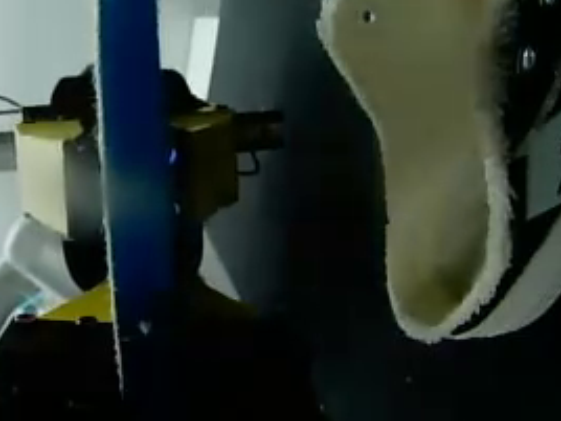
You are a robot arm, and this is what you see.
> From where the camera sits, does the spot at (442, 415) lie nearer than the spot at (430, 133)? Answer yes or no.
no
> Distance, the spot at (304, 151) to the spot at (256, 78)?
about 15.4 centimeters
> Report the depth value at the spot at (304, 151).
about 38.1 centimeters
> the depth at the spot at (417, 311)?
about 18.3 centimeters
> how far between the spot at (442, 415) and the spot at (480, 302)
about 10.3 centimeters
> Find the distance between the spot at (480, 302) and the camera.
about 14.4 centimeters
